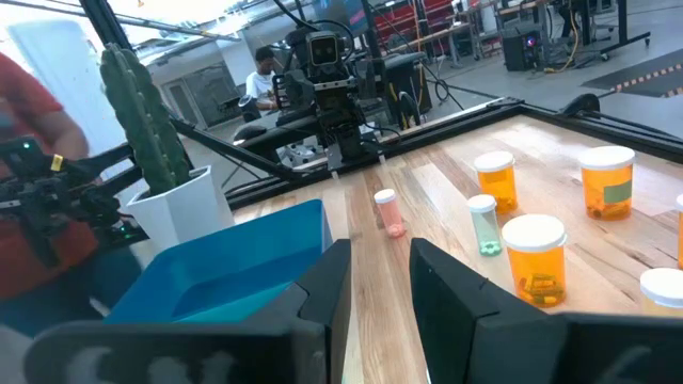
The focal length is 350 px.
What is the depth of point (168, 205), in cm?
50.5
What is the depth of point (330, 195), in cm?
69.6
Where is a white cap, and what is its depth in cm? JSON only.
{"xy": [535, 234], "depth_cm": 27.4}
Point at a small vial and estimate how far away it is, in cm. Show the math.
Pixel: (482, 203)
Opposite edges: (480, 195), (488, 255)
Apparent size = √((488 − 480)² + (255 − 195)²) = 61 px
Actual size ≈ 6.7 cm
Depth = focal length × actual size / apparent size = 350 × 6.7 / 61 = 38.4 cm
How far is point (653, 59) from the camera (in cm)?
368.9
